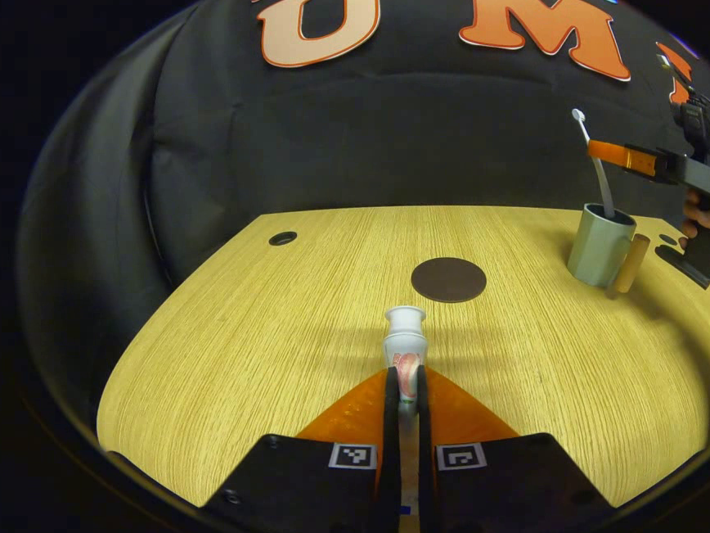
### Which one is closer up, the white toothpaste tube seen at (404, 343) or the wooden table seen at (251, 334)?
white toothpaste tube

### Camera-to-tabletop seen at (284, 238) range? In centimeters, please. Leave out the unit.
52.1

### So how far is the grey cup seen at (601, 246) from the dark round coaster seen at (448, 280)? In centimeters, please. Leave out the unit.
22.2

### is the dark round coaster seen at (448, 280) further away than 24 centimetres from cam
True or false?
True.

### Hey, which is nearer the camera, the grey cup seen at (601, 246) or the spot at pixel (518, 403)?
spot at pixel (518, 403)

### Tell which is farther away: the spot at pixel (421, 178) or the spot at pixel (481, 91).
spot at pixel (421, 178)

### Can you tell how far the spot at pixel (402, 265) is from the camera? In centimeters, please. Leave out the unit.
37.7

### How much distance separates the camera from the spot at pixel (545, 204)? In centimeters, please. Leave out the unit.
46.5

